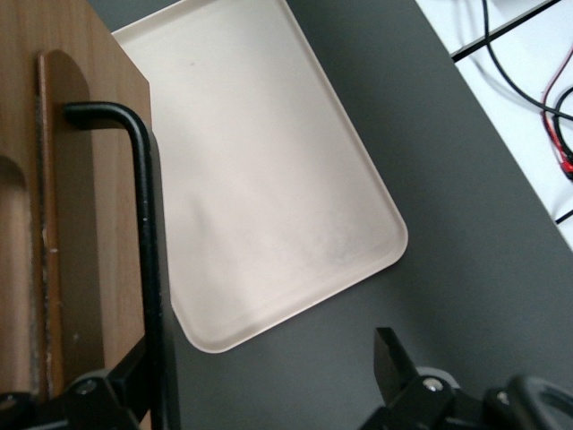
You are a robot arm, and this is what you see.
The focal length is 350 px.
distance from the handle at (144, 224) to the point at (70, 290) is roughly 4.0 cm
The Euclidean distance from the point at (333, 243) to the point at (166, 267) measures 28.1 cm.
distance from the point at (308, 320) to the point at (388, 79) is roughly 29.9 cm
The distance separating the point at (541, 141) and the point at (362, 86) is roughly 23.4 cm.
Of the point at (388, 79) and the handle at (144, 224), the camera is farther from the point at (388, 79).
